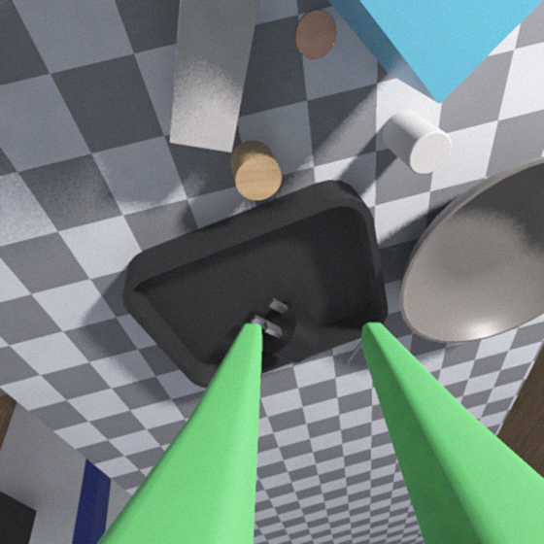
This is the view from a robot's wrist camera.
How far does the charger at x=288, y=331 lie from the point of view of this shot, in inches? 11.9
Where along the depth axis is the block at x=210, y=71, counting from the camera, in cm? 17.9
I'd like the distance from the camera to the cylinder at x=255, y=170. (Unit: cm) 22.1
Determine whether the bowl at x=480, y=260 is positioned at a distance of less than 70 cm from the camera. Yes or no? Yes
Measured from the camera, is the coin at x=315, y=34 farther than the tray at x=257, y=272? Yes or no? No
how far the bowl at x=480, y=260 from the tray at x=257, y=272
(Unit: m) 0.202
